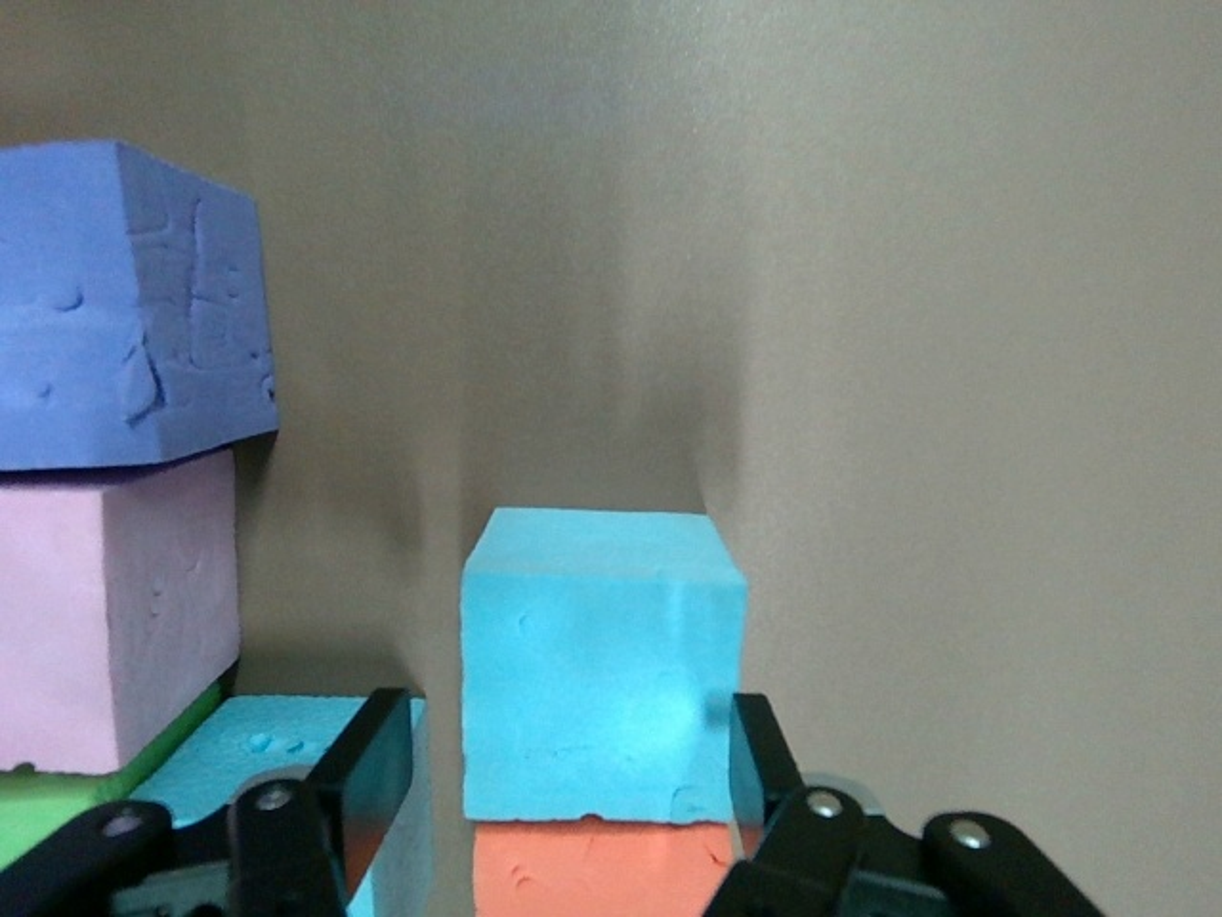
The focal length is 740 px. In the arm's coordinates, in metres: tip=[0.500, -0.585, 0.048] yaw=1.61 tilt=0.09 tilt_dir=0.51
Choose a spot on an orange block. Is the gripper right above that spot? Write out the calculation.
Orange block: at (592, 868)
Going straight down, the gripper lands at: (570, 746)
Error right in the picture ≈ 0.004 m
Error up in the picture ≈ -0.024 m
Picture right, in the arm's axes = (cos(yaw), sin(yaw)) = (cos(1.61), sin(1.61)) = (-0.039, 0.999)
Picture up, in the arm's axes = (-sin(yaw), cos(yaw)) = (-0.999, -0.039)
Move = error right × picture right + error up × picture up = 0.004 × (-0.039, 0.999) + (-0.024) × (-0.999, -0.039) = (0.024, 0.005) m
Goal = tip + move = (0.500, -0.585) + (0.024, 0.005) = (0.524, -0.580) m
Length of the move = √(0.024² + 0.005²) = 0.025 m
Lined up (within 0.02 m)? 0.025 ≥ 0.02, so no
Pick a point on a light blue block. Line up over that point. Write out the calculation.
Light blue block: at (604, 619)
Going straight down, the gripper lands at: (570, 746)
Error right in the picture ≈ 0.007 m
Error up in the picture ≈ 0.033 m
Picture right, in the arm's axes = (cos(yaw), sin(yaw)) = (cos(1.61), sin(1.61)) = (-0.039, 0.999)
Picture up, in the arm's axes = (-sin(yaw), cos(yaw)) = (-0.999, -0.039)
Move = error right × picture right + error up × picture up = 0.007 × (-0.039, 0.999) + 0.033 × (-0.999, -0.039) = (-0.033, 0.006) m
Goal = tip + move = (0.500, -0.585) + (-0.033, 0.006) = (0.467, -0.579) m
Length of the move = √((-0.033)² + 0.006²) = 0.034 m
Already lined up (within 0.02 m)? 0.034 ≥ 0.02, so no
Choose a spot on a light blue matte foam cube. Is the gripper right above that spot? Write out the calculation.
Light blue matte foam cube: at (277, 736)
Going straight down, the gripper lands at: (570, 746)
Error right in the picture ≈ -0.081 m
Error up in the picture ≈ -0.014 m
Picture right, in the arm's axes = (cos(yaw), sin(yaw)) = (cos(1.61), sin(1.61)) = (-0.039, 0.999)
Picture up, in the arm's axes = (-sin(yaw), cos(yaw)) = (-0.999, -0.039)
Move = error right × picture right + error up × picture up = -0.081 × (-0.039, 0.999) + (-0.014) × (-0.999, -0.039) = (0.017, -0.080) m
Goal = tip + move = (0.500, -0.585) + (0.017, -0.080) = (0.517, -0.665) m
Length of the move = √(0.017² + (-0.080)²) = 0.082 m
Lined up (within 0.02 m)? 0.082 ≥ 0.02, so no
